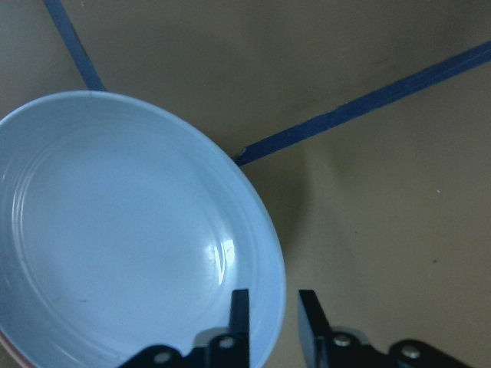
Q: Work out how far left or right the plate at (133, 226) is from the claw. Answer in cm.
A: Left 8.3 cm.
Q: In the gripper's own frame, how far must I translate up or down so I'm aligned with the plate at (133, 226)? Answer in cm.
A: Up 2.6 cm.
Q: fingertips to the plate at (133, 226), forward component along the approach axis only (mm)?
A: Approx. 66 mm.
